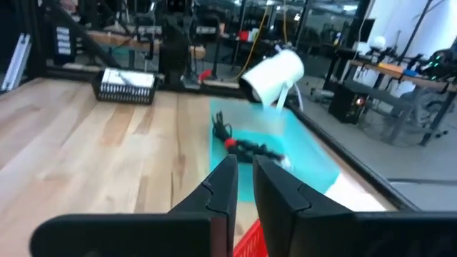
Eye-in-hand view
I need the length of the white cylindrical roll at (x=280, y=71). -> around 7 in
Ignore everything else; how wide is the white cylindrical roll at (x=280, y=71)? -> Close to 4 in.
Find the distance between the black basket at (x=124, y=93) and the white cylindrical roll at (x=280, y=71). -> Estimated: 15 in.
